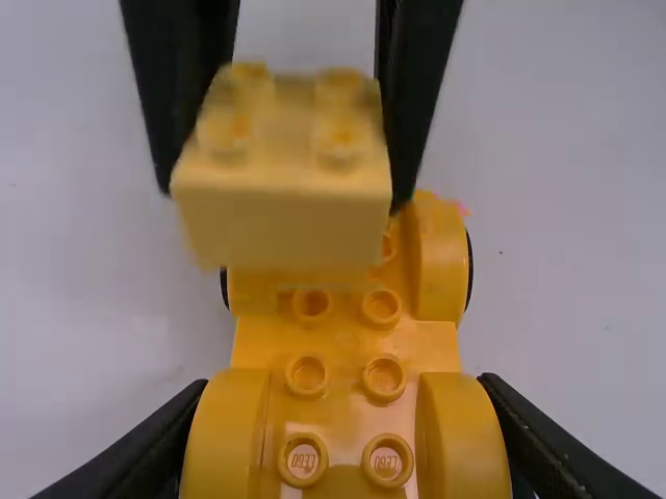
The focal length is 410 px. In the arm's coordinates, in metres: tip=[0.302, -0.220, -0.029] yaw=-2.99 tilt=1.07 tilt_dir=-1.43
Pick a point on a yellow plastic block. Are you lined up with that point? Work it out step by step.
Yellow plastic block: at (281, 179)
Where the gripper would land if lowered vertically: (344, 400)
Gap right in the image ≈ -0.010 m
Gap up in the image ≈ 0.019 m
Image right, in the arm's axes = (cos(yaw), sin(yaw)) = (cos(-2.99), sin(-2.99)) = (-0.989, -0.151)
Image up, in the arm's axes = (-sin(yaw), cos(yaw)) = (0.151, -0.989)
Move = gap right * image right + gap up * image up = -0.010 * (-0.989, -0.151) + 0.019 * (0.151, -0.989) = (0.013, -0.017) m
New position = tip + move = (0.302, -0.220) + (0.013, -0.017) = (0.315, -0.237) m
Distance to move = sqrt(0.013^2 + (-0.017)^2) = 0.021 m
Lined up (within 0.02 m)? 0.021 >= 0.02, so no
